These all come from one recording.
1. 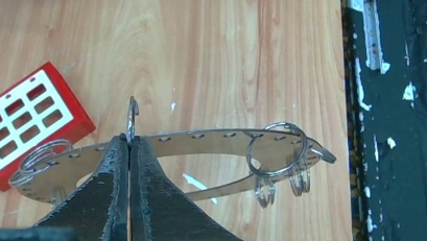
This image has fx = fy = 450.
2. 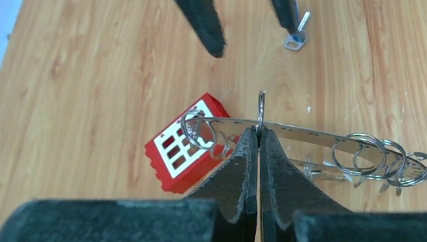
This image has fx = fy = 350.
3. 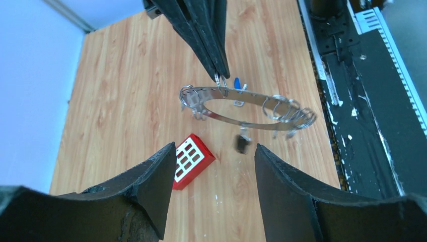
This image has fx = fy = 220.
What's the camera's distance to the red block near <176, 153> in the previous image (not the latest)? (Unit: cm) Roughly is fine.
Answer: 39 centimetres
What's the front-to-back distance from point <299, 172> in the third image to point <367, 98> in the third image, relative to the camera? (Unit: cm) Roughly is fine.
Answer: 26 centimetres
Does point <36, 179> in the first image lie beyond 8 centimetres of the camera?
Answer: yes
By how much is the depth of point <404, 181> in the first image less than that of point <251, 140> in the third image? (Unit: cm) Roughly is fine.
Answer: 5 centimetres
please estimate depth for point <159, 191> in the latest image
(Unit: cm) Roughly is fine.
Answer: 10 centimetres
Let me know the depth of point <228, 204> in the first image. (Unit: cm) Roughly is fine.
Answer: 36 centimetres
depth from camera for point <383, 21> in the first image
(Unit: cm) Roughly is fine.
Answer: 40 centimetres
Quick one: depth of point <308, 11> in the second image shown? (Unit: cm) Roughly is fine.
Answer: 40 centimetres
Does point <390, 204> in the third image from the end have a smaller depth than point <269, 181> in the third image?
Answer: no
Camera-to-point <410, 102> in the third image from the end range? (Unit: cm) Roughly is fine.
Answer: 38 centimetres
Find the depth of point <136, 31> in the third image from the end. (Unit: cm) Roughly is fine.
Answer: 41 centimetres
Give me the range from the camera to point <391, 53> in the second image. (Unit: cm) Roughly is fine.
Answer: 34 centimetres
